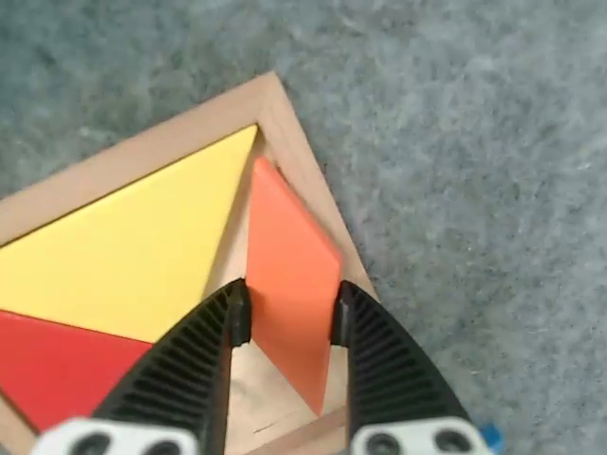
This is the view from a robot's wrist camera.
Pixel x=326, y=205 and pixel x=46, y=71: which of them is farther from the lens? pixel x=326, y=205
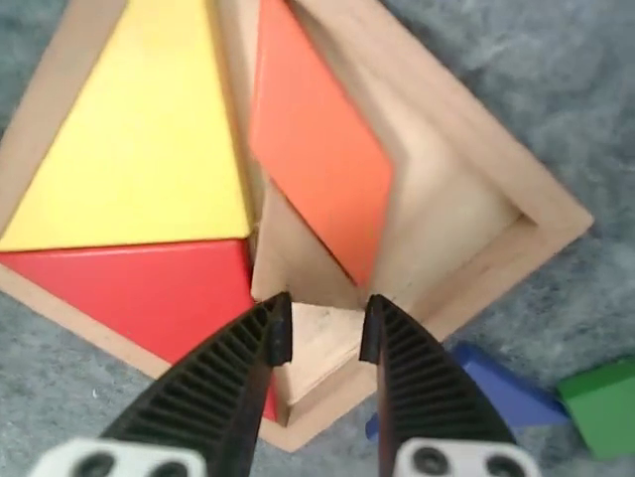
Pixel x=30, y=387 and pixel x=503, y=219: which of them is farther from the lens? pixel x=30, y=387
